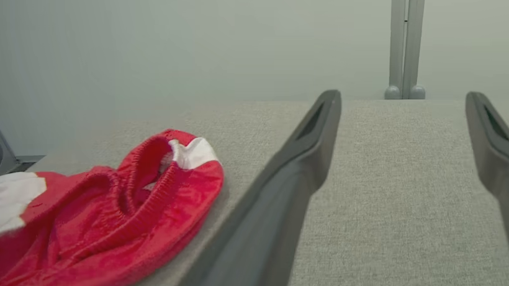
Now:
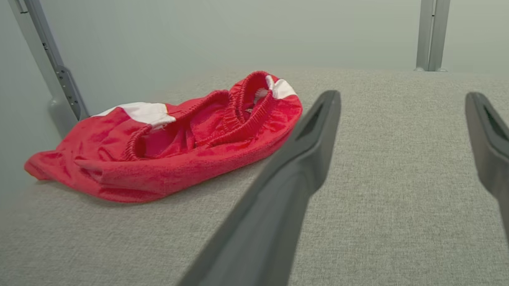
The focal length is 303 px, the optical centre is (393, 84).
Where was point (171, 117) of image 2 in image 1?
[21, 220]
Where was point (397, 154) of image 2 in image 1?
[350, 246]
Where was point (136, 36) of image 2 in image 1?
[62, 62]
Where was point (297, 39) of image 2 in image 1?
[251, 59]
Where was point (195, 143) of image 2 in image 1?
[59, 254]
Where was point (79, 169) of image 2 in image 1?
out of view
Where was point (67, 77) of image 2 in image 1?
out of view
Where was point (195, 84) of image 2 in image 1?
[103, 135]
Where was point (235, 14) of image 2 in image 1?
[177, 33]
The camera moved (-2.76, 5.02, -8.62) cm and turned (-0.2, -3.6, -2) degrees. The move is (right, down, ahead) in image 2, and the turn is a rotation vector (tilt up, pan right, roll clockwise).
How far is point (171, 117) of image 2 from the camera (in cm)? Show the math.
Same point in image 1: (21, 220)
Lens distortion: too large to triangulate
Depth by eye ≈ 28.5 cm
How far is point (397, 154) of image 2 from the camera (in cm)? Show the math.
Same point in image 1: (350, 246)
Lens distortion: small
With the camera's turn undone = (350, 246) rotated by (0.2, 3.6, 2) degrees = (364, 242)
Parallax in y = 242 − 154 = 88 px
Pixels from centre = 242 − 84 = 158 px
Depth = (focal length × move down − pixels from centre × move ahead) / parallax = (303 × 5.02 − 158 × (-8.62)) / 88 = (1521.06 − (-1361.96)) / 88 = 2883.02 / 88 = 32.8 cm
